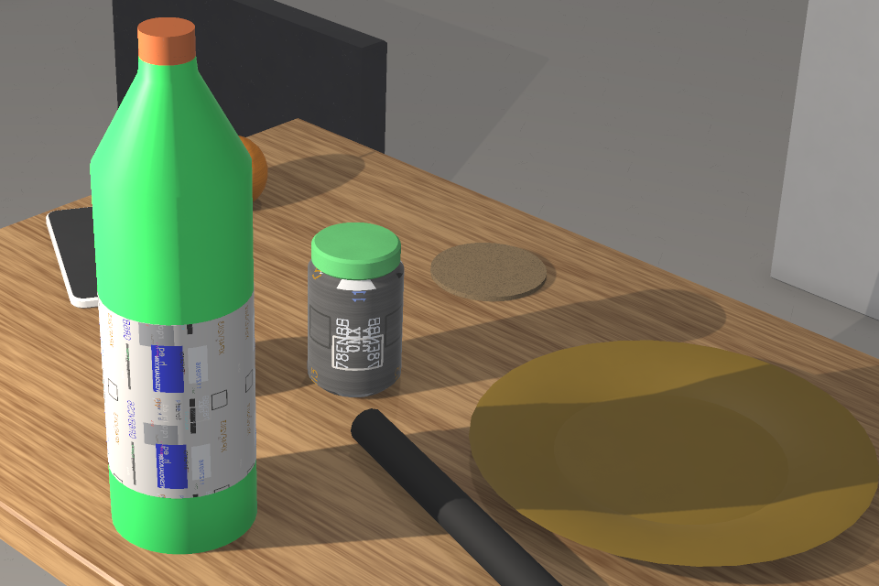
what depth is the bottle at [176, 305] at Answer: 98.2 centimetres
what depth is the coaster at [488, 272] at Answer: 137.9 centimetres
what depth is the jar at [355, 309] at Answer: 118.2 centimetres
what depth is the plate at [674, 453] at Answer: 116.8 centimetres
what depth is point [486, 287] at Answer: 135.9 centimetres
